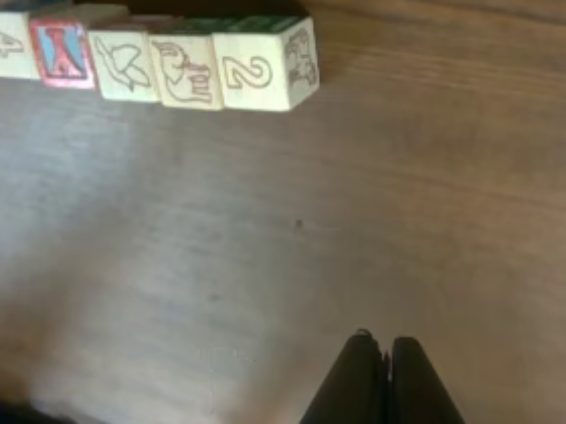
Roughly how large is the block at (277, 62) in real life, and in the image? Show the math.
Actual size ≈ 3.8 cm
Edges: (220, 68), (316, 59)
Size in the image = sqrt((316 - 220)^2 + (68 - 59)^2) = 96 px
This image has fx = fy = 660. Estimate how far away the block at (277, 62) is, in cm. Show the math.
Distance from the camera = focal length * actual size / size in the image = 660 * 3.8 / 96 = 26.1 cm
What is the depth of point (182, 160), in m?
0.319
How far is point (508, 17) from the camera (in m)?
0.237
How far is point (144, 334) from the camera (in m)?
0.382
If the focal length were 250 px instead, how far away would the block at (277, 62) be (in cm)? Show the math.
Distance from the camera = focal length * actual size / size in the image = 250 * 3.8 / 96 = 9.9 cm
